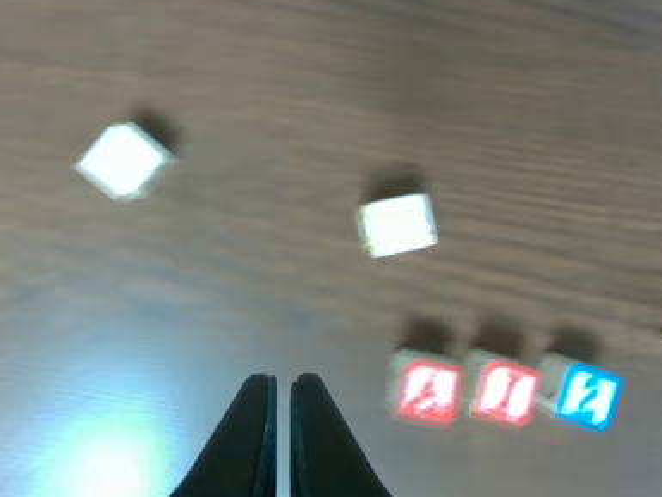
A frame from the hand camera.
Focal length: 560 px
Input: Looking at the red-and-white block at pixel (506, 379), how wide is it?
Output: 0.034 metres
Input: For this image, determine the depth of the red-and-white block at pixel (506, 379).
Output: 0.301 metres
